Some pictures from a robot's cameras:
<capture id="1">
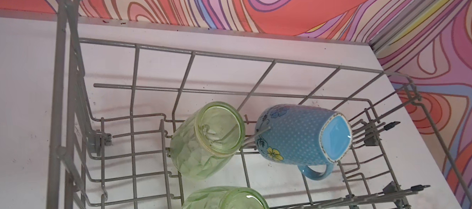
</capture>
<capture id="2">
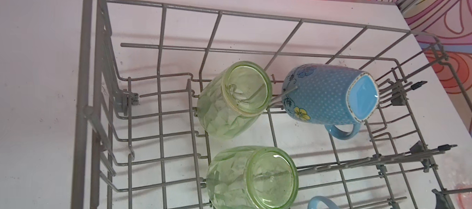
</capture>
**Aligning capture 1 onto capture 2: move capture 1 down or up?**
Up.

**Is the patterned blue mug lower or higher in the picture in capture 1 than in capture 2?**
Lower.

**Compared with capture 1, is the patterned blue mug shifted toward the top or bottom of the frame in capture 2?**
Top.

